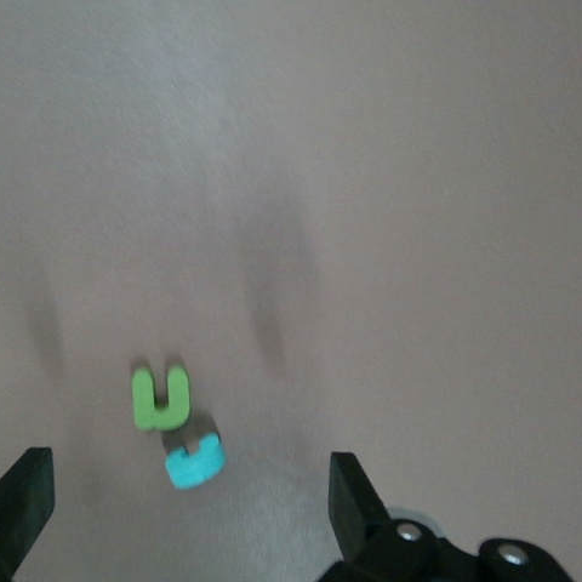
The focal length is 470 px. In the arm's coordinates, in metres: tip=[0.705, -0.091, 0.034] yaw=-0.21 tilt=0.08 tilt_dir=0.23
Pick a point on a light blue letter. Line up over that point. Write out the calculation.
Light blue letter: pixel (195, 462)
Where the gripper would land: (192, 447)
Error right in the image ≈ 0.001 m
Error up in the image ≈ -0.004 m
Image right, in the arm's axes = (cos(yaw), sin(yaw)) = (cos(-0.21), sin(-0.21)) = (0.978, -0.208)
Image up, in the arm's axes = (-sin(yaw), cos(yaw)) = (0.208, 0.978)
Move = error right × image right + error up × image up = 0.001 × (0.978, -0.208) + (-0.004) × (0.208, 0.978) = (0.000, -0.004) m
Goal = tip + move = (0.705, -0.091) + (0.000, -0.004) = (0.705, -0.095) m
Length of the move = √(0.000² + (-0.004)²) = 0.004 m
Lined up before the move (within 0.02 m)? 0.004 < 0.02, so yes
